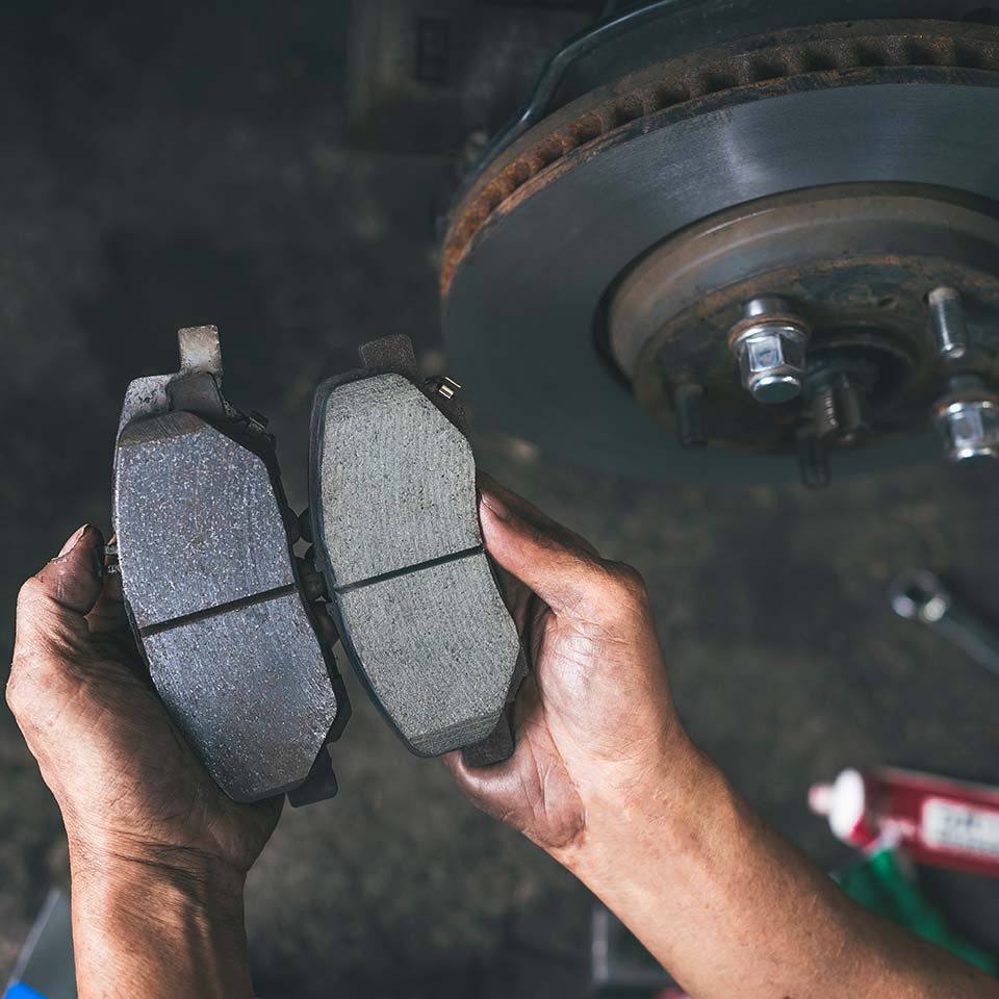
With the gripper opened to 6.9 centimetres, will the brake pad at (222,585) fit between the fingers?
Yep.
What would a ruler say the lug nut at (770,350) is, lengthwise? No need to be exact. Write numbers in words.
Three centimetres.
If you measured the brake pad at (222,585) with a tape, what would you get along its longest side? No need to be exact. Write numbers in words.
Fourteen centimetres.
